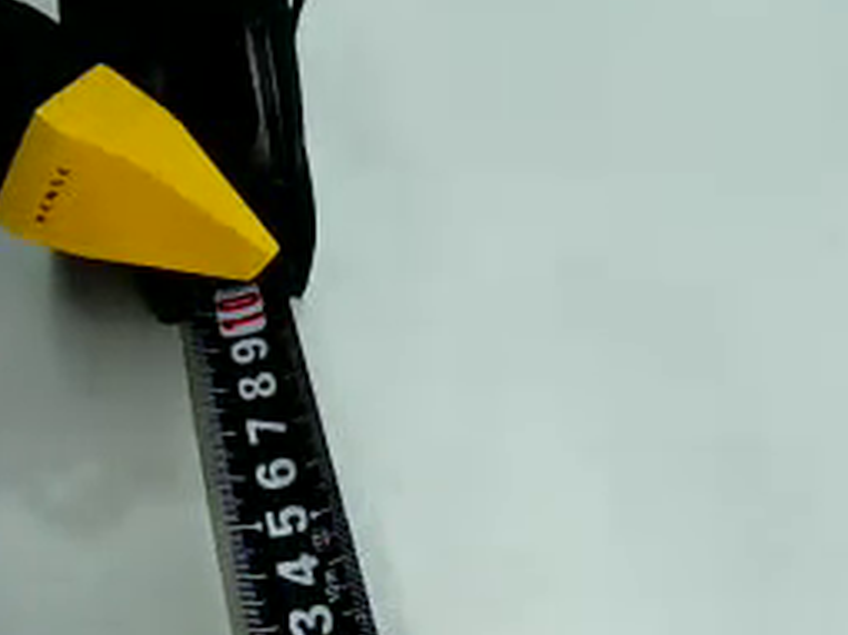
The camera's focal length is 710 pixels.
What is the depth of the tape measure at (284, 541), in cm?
12.3
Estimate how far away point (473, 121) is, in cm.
19.4
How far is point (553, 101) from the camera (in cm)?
19.8
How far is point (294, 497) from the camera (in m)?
0.12
